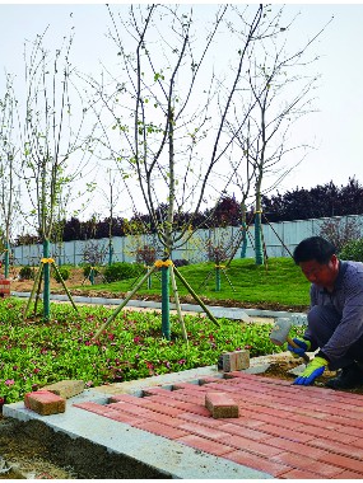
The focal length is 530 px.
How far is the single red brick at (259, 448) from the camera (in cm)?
273.0
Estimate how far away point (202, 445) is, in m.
2.760
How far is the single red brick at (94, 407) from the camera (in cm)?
356.4
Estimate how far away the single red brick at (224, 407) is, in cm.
324.8
